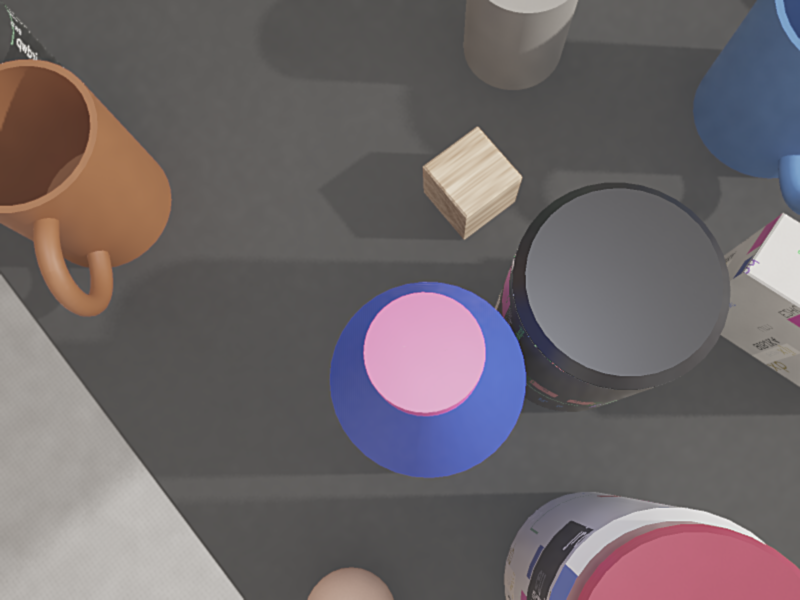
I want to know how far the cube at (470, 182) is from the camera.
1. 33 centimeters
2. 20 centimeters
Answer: 1. 33 centimeters
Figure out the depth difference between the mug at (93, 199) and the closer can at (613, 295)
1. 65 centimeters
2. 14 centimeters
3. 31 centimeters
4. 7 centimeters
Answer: 4. 7 centimeters
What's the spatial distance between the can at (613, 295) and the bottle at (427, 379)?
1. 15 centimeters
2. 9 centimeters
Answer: 2. 9 centimeters
